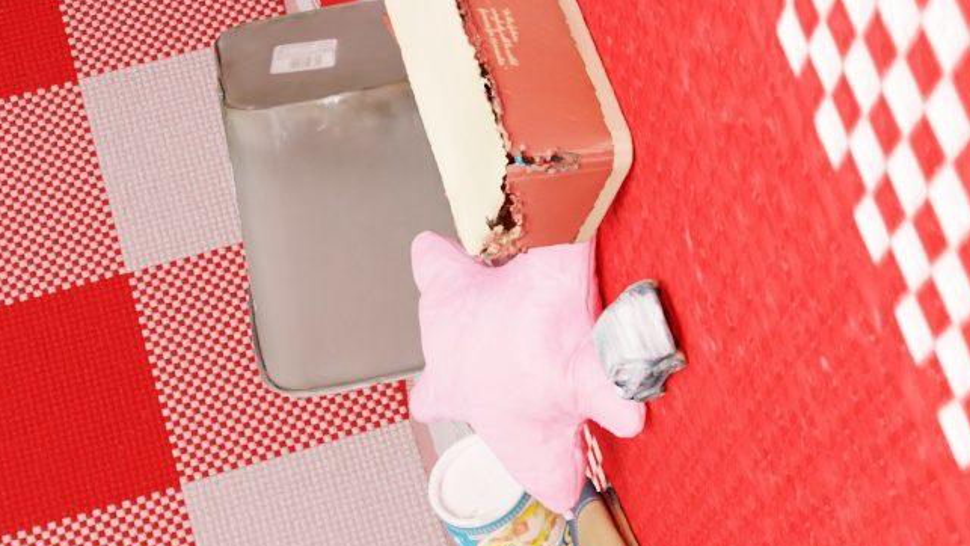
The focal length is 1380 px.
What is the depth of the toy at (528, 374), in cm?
78.2
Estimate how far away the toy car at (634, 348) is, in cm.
64.5
